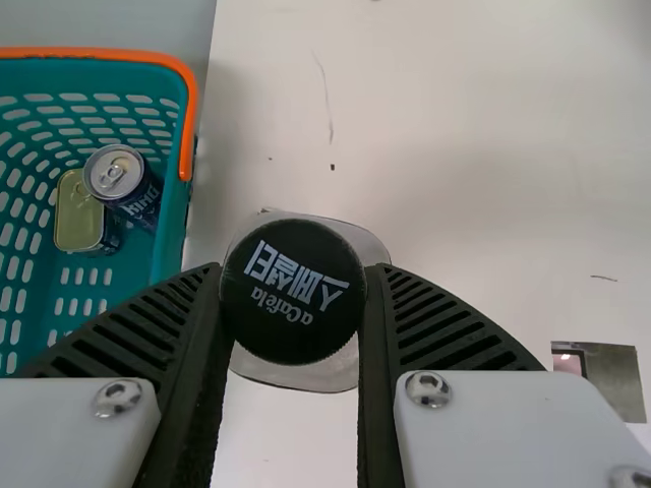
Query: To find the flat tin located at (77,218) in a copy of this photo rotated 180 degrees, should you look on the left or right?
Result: Right.
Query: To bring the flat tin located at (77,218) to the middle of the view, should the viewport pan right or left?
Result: Left.
